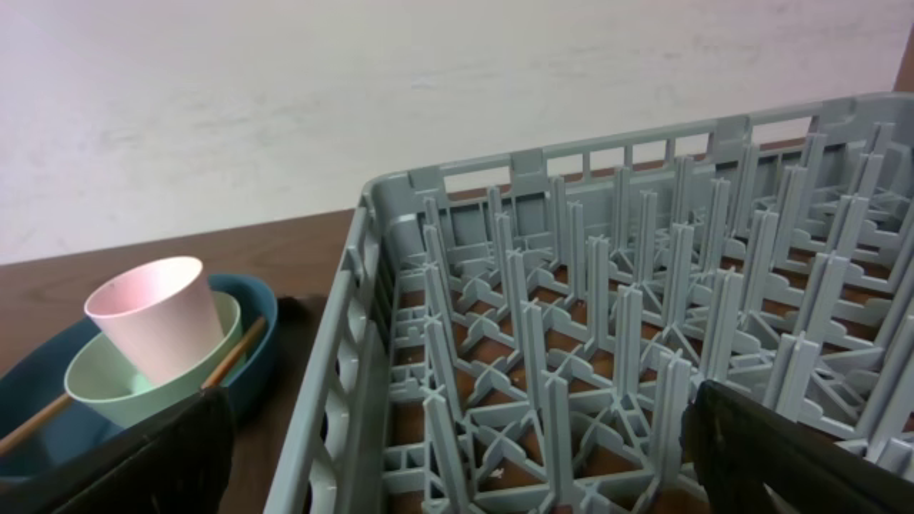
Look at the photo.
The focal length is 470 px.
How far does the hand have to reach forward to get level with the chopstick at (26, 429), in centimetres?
14.1
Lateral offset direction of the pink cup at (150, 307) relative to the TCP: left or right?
left
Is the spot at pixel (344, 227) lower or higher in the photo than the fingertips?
higher
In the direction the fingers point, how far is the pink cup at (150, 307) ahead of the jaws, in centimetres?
18.8
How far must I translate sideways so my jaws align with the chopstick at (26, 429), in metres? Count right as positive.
-0.265
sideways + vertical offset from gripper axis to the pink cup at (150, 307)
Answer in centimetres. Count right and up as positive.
-20.0, -8.6
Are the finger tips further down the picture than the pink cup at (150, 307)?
yes
